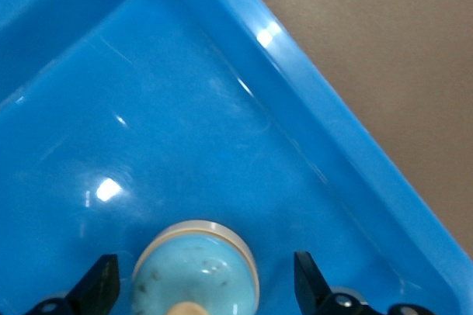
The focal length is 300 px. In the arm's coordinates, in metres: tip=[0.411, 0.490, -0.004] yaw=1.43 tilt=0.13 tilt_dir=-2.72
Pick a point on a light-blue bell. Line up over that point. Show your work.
Light-blue bell: pixel (197, 280)
Spot straight below the gripper: (206, 258)
Offset right in the image ≈ 0.001 m
Offset up in the image ≈ 0.004 m
Image right, in the arm's axes = (cos(yaw), sin(yaw)) = (cos(1.43), sin(1.43)) = (0.140, 0.990)
Image up, in the arm's axes = (-sin(yaw), cos(yaw)) = (-0.990, 0.140)
Move = offset right × image right + offset up × image up = 0.001 × (0.140, 0.990) + 0.004 × (-0.990, 0.140) = (-0.004, 0.002) m
New position = tip + move = (0.411, 0.490) + (-0.004, 0.002) = (0.407, 0.492) m
Distance to move = √((-0.004)² + 0.002²) = 0.004 m
Lined up before moving (within 0.02 m)? 0.004 < 0.02, so yes
